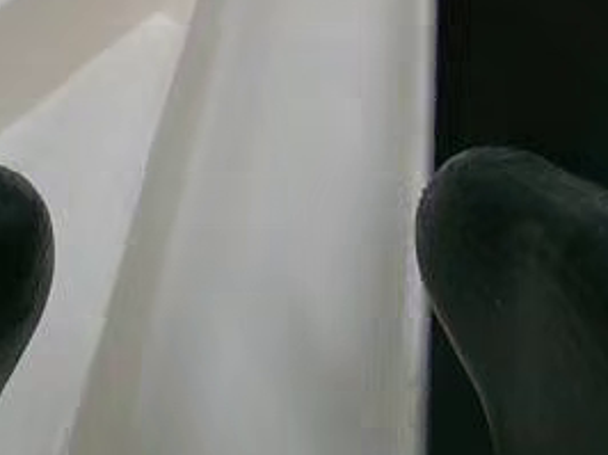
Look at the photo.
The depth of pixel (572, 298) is 3 inches.
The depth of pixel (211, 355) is 6 inches.
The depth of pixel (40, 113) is 8 inches.
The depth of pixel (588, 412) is 3 inches.
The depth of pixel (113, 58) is 9 inches.
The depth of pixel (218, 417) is 6 inches.
